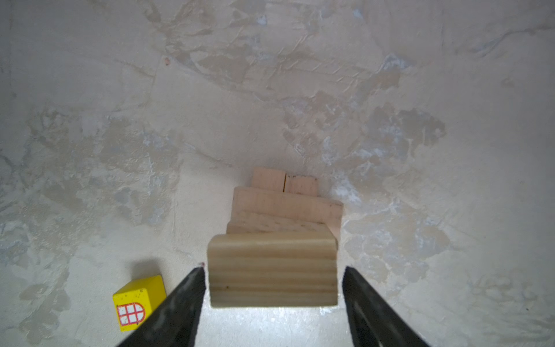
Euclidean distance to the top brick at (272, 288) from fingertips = 0.4 cm.
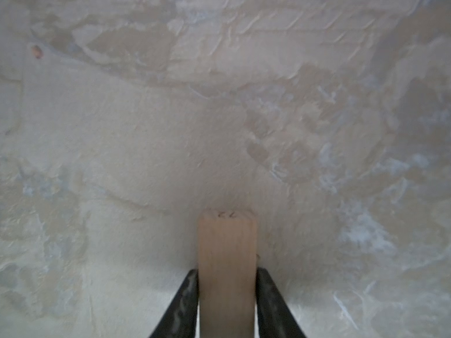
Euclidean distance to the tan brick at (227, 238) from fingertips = 2.6 cm.
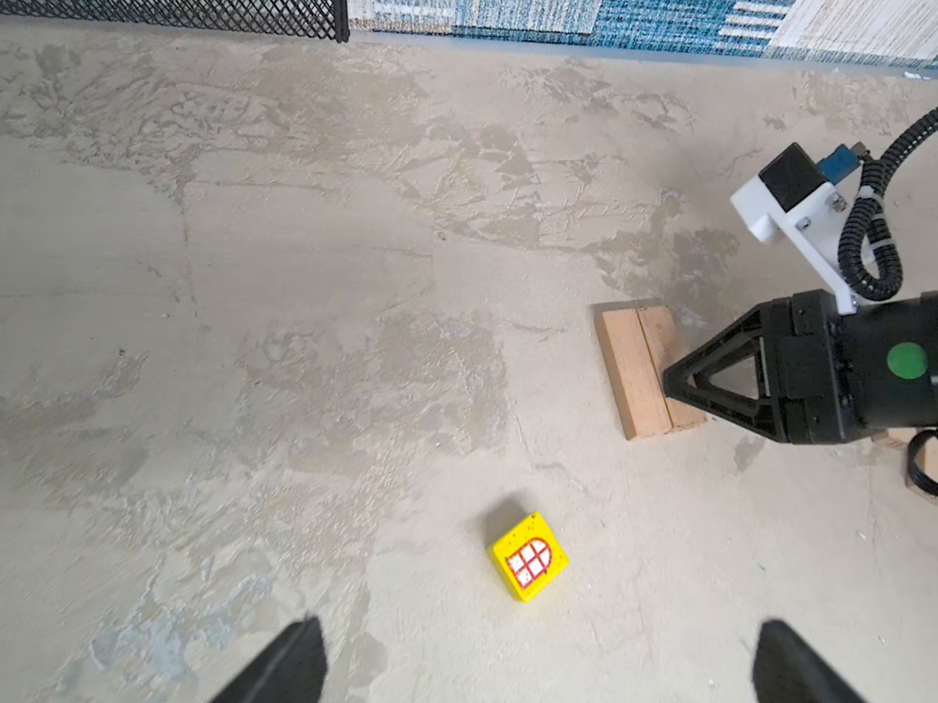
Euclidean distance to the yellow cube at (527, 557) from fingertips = 17.9 cm.
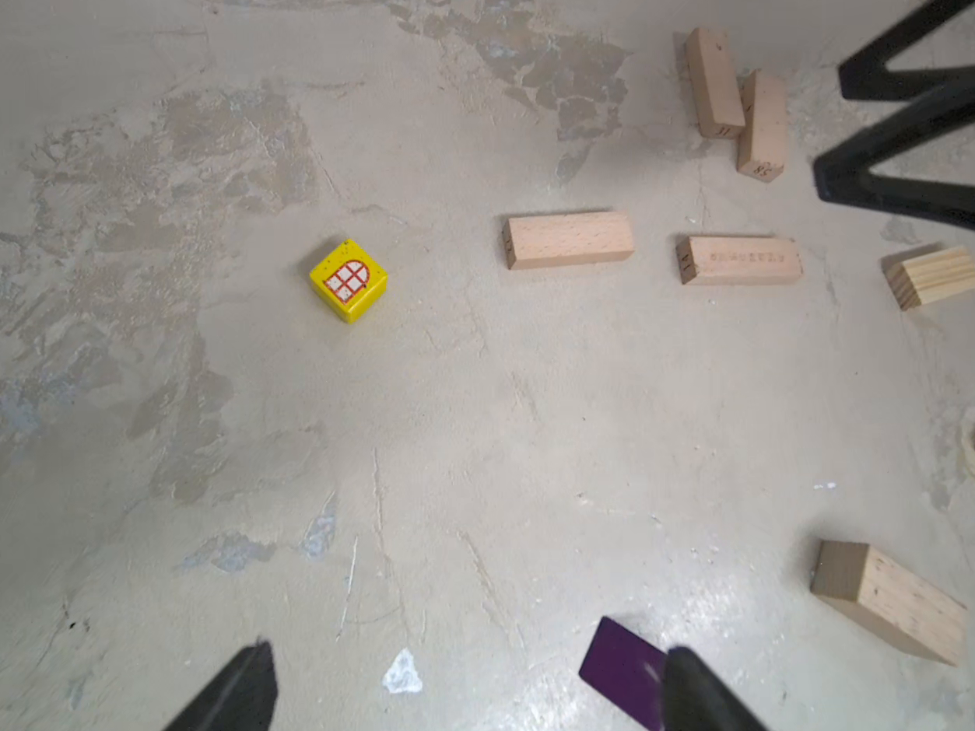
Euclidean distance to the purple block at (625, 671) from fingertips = 19.5 cm.
